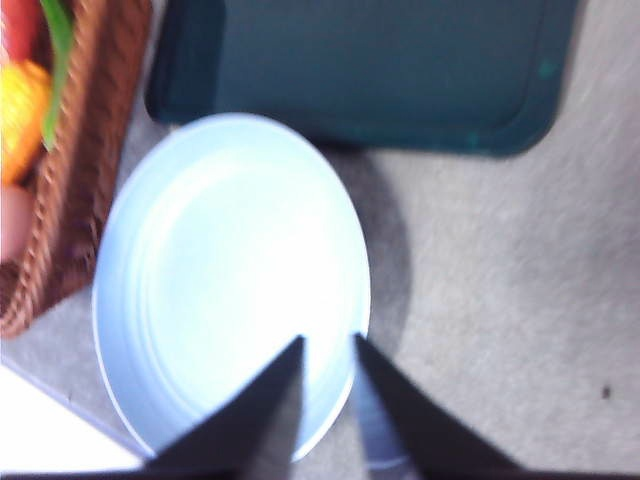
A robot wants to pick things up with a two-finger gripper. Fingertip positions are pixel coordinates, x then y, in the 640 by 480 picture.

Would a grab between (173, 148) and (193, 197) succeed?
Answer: Yes

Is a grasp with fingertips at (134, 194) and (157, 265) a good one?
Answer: No

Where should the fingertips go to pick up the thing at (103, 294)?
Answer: [[170, 131], [198, 215]]

